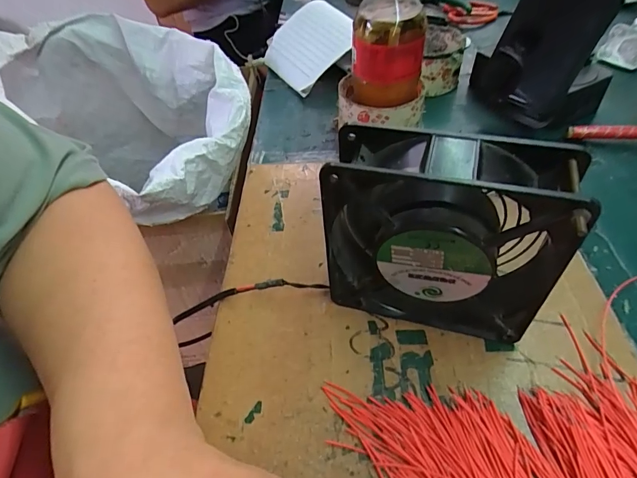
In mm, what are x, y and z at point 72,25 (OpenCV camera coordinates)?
(-365, -317, 588)

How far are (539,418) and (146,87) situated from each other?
643mm

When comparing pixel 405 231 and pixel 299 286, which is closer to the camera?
pixel 405 231

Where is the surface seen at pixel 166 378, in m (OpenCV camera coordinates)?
(-0.070, 0.064, 0.183)

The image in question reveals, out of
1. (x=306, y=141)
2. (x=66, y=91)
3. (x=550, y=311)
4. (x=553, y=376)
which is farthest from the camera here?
(x=66, y=91)

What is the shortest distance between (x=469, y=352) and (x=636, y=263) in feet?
0.486

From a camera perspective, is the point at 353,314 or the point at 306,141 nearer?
the point at 353,314

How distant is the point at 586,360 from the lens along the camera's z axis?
235 mm

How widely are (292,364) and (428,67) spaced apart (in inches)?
13.41

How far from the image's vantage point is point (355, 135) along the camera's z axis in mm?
211

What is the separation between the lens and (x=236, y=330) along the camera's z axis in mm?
268

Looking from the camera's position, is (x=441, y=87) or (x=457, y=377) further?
(x=441, y=87)

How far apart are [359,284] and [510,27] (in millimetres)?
287

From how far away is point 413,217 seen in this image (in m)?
0.202

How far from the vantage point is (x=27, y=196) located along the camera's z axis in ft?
0.751

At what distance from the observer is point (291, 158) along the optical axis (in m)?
0.392

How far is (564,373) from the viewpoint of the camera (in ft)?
0.759

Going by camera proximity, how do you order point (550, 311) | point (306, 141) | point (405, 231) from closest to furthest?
point (405, 231) < point (550, 311) < point (306, 141)

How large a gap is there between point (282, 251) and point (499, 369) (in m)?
0.170

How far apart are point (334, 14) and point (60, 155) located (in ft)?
1.263

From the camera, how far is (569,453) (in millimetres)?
199

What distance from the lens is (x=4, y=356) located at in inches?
10.56

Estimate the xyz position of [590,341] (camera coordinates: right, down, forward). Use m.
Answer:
(0.166, 0.062, 0.242)
